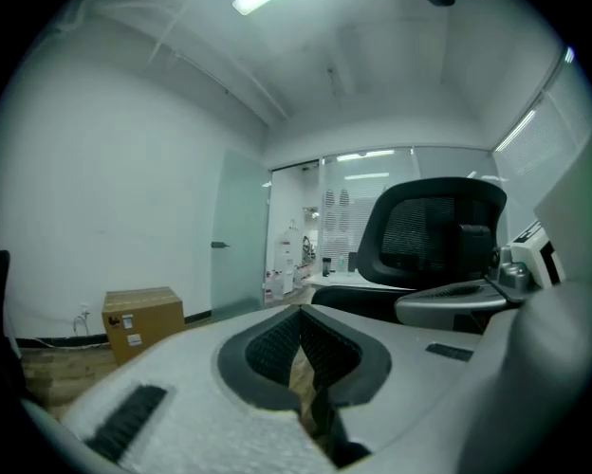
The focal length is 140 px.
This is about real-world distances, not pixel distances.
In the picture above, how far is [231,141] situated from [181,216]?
4.491ft

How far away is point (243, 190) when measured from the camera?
210.0 cm

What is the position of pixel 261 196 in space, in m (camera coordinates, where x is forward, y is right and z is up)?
(2.388, -0.601, 0.699)

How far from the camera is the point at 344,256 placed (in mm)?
1856

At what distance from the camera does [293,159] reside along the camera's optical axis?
2252 millimetres

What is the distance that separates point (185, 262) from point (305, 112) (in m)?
3.166

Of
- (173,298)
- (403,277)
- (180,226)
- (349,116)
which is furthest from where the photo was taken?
(349,116)

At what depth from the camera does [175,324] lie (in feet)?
3.089

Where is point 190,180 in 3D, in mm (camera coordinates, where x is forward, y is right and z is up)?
(1438, -1283, 680)

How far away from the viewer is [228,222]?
1.923 meters

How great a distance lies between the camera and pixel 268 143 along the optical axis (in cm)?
254.6

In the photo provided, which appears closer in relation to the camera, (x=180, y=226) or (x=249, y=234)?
(x=180, y=226)

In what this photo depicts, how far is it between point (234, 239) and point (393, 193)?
2093 mm

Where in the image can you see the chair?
(435, 230)

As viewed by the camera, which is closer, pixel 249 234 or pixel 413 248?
pixel 413 248

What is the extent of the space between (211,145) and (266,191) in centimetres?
116.7

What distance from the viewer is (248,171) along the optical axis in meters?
2.156

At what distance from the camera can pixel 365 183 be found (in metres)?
1.760
